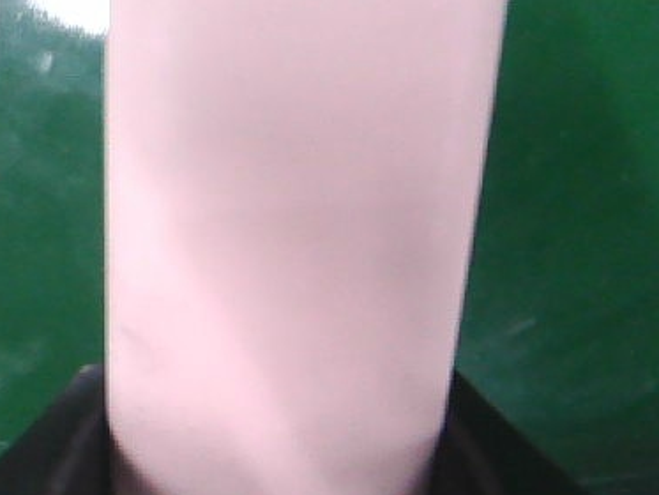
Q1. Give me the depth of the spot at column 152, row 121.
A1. 88 mm

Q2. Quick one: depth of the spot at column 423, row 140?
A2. 88 mm

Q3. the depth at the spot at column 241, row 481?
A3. 87 mm

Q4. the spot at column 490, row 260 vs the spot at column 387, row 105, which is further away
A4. the spot at column 490, row 260

